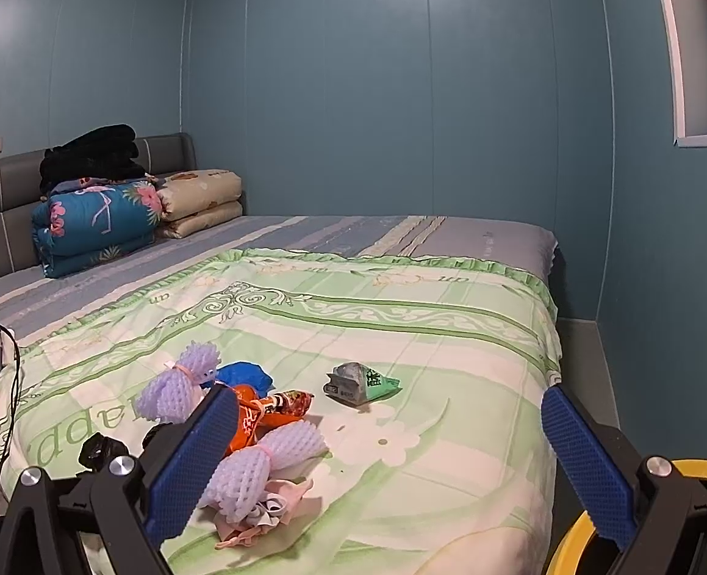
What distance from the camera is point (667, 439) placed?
0.544 metres

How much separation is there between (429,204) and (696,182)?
1332 mm

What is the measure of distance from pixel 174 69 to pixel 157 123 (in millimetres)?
441

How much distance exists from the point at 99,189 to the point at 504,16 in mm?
2005

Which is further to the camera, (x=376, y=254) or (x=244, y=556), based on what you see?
(x=376, y=254)

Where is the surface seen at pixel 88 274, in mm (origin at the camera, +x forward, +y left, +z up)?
(1289, 1121, 46)

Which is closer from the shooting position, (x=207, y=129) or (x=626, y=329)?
(x=626, y=329)

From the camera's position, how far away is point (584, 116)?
1292mm

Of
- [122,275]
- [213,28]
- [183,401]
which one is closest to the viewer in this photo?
[183,401]

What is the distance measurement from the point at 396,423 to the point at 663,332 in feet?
2.573

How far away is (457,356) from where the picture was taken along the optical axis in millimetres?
483

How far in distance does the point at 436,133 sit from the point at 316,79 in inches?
29.44

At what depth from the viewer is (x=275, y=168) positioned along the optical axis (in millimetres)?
2131

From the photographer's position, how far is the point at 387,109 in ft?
5.630

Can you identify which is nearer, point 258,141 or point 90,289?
point 90,289

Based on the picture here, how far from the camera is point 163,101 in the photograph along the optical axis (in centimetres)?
220.2

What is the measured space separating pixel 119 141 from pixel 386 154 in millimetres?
1363

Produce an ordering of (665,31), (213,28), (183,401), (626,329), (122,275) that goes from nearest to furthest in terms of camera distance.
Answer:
(183,401), (665,31), (626,329), (122,275), (213,28)

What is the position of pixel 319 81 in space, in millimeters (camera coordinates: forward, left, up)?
(1822, 206, 1115)

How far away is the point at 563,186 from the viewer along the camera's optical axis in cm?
145.0

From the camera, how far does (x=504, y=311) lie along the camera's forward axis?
0.611 m

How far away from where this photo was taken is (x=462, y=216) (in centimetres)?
173.2

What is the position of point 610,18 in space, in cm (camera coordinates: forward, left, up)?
(100.2, -106.9, 116.8)
